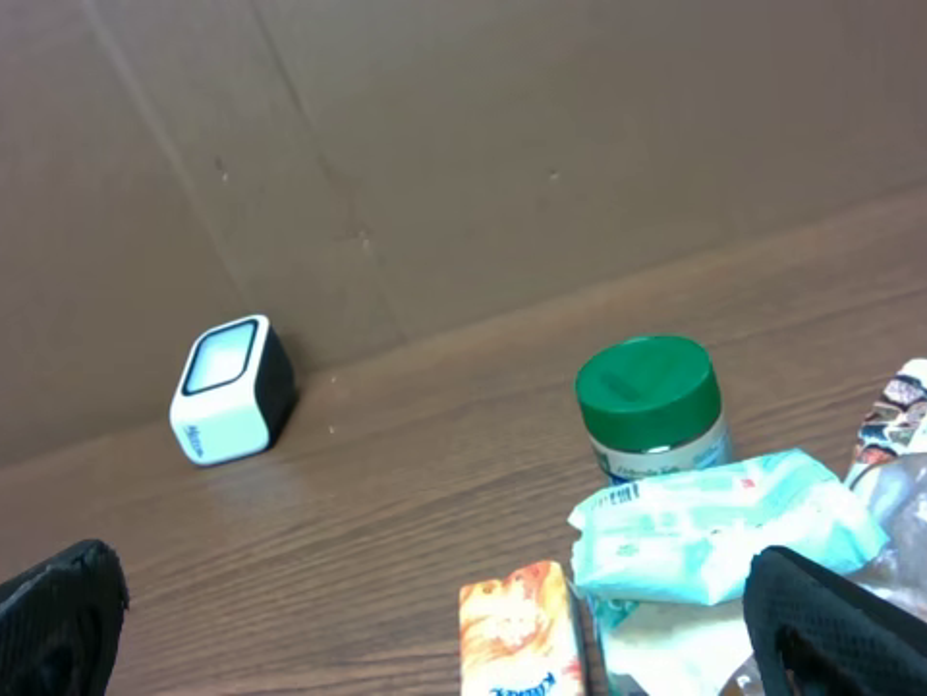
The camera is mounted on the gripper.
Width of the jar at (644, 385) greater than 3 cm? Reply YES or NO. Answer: YES
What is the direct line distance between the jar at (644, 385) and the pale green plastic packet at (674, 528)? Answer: 6.7 cm
